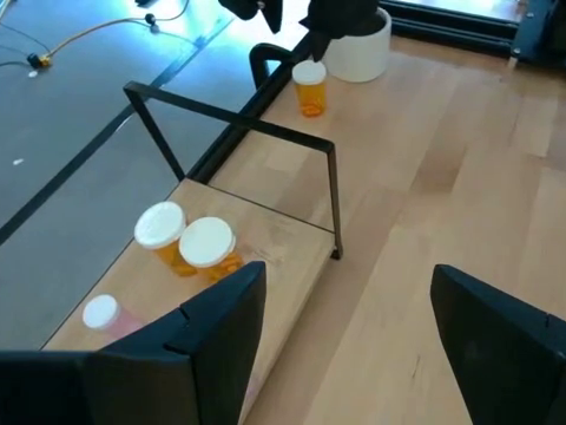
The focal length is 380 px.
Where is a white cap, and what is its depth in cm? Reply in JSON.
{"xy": [209, 241], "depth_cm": 32.0}
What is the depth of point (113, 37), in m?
2.31
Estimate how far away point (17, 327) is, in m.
1.31
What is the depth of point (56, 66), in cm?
217.7
